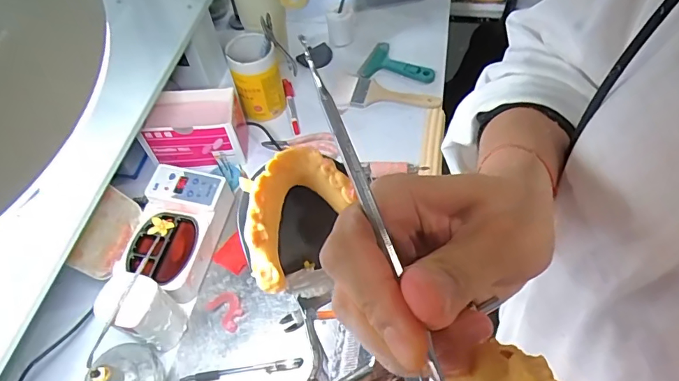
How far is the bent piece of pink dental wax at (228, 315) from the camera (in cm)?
61.7
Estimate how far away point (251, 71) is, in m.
0.741
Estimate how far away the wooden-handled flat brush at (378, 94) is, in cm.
82.2
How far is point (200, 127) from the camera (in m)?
0.693
